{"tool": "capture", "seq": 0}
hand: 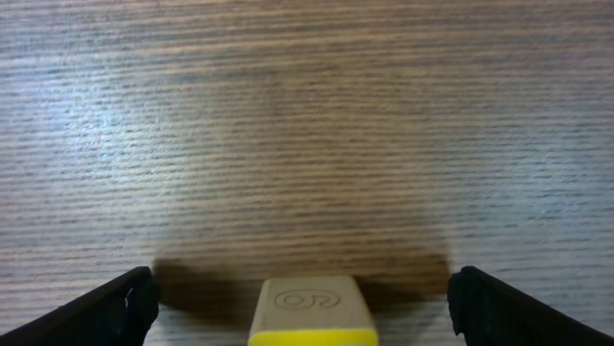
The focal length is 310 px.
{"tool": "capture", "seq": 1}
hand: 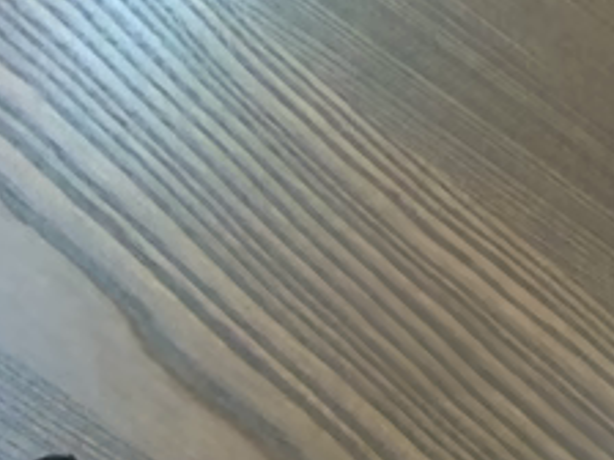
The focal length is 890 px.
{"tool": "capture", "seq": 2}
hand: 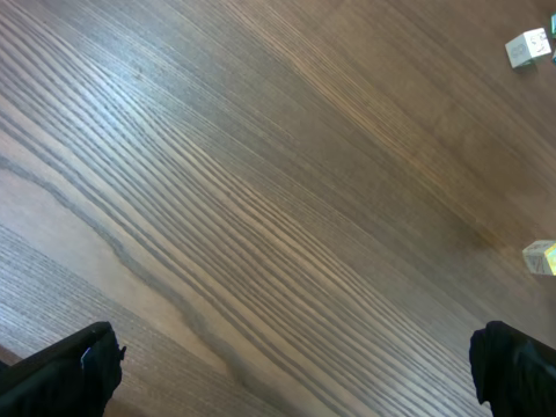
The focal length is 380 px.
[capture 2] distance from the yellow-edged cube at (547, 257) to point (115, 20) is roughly 0.488 metres
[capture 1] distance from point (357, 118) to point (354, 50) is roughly 0.028 metres
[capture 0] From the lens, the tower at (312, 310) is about 0.080 metres away.
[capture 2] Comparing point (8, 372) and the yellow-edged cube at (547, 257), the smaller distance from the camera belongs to point (8, 372).
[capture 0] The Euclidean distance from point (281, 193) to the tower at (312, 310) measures 0.037 metres.
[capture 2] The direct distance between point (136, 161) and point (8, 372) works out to 0.287 metres.
